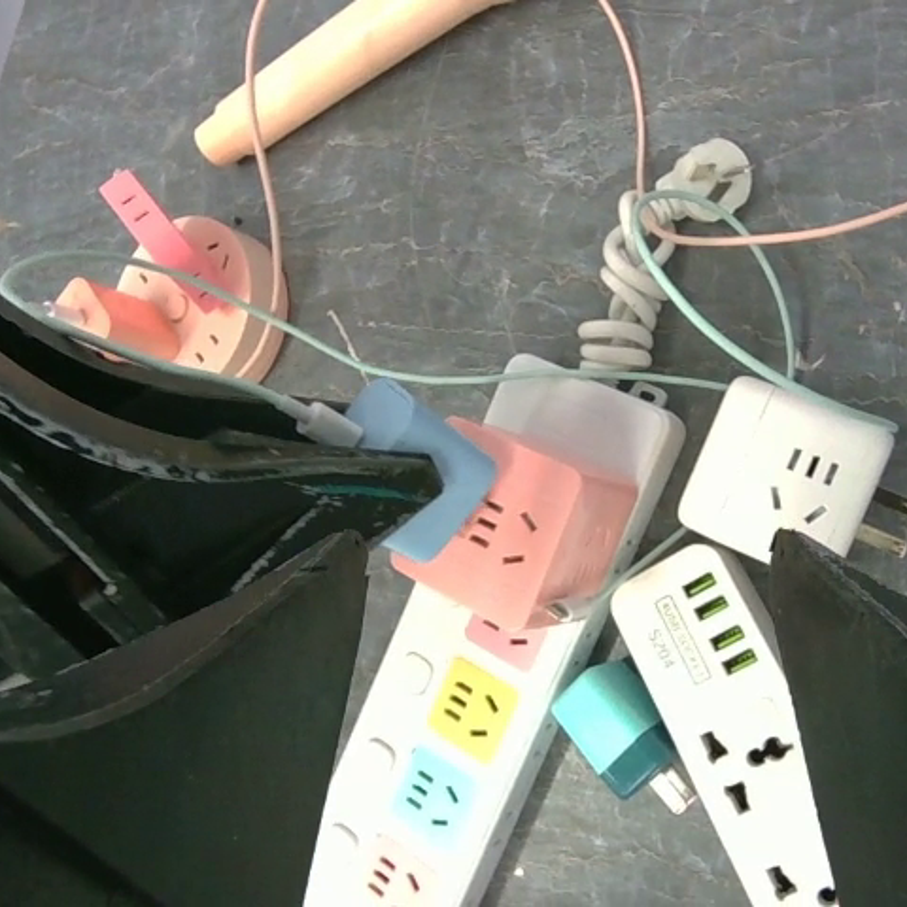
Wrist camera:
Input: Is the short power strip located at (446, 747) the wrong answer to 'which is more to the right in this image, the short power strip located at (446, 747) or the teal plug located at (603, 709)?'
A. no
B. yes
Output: B
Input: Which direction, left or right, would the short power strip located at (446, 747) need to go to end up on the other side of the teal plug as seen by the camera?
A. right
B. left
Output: A
